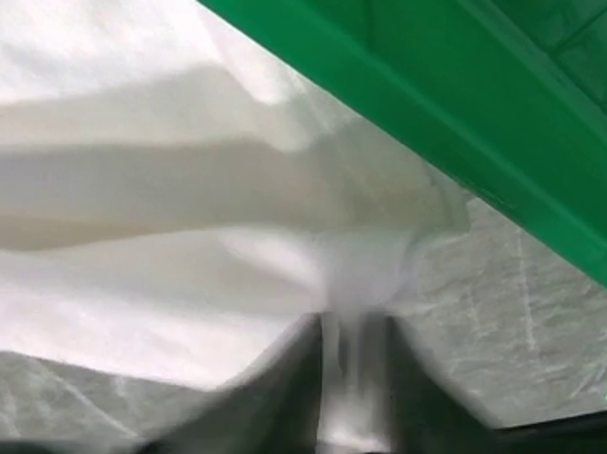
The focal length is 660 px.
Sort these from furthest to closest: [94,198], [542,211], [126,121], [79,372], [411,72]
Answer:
[79,372], [94,198], [126,121], [542,211], [411,72]

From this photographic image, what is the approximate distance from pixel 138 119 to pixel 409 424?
142 millimetres

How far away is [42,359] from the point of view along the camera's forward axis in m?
0.289

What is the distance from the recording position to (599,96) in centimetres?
19.1

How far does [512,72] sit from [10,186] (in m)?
0.156

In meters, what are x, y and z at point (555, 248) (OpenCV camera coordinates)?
(0.060, 0.005, 0.152)

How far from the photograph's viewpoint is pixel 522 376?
316 millimetres

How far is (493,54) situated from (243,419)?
115 mm

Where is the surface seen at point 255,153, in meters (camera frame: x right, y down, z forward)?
(-0.014, -0.023, 0.209)

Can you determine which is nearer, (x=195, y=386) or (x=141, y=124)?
(x=141, y=124)

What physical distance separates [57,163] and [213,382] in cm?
13.3

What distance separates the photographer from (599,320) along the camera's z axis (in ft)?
0.930

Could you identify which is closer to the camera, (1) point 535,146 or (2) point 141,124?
(1) point 535,146

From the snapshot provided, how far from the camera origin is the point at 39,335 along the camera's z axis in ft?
0.880

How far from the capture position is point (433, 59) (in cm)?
13.2

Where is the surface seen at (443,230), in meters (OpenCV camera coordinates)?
(0.051, 0.001, 0.237)

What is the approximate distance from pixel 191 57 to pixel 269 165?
0.141 feet

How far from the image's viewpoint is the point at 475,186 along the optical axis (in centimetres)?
13.7

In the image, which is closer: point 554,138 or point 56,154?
point 554,138

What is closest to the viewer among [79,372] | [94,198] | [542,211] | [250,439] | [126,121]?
[250,439]

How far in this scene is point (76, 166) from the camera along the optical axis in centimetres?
21.1

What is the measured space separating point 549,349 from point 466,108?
0.206 metres

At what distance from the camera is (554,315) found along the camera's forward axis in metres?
0.280
